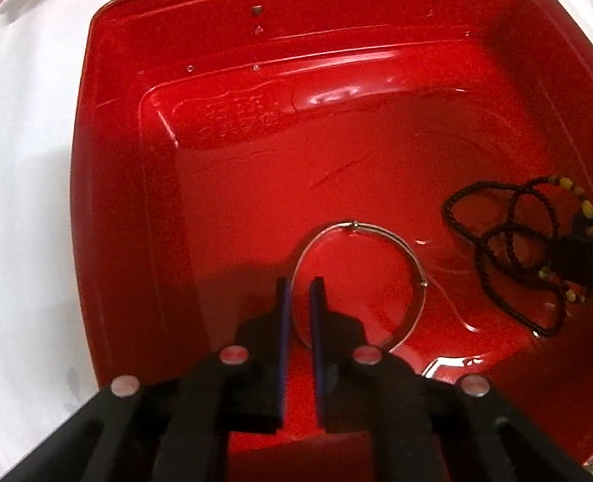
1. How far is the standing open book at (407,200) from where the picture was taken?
I don't see the standing open book anywhere in the frame.
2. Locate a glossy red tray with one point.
(115,149)
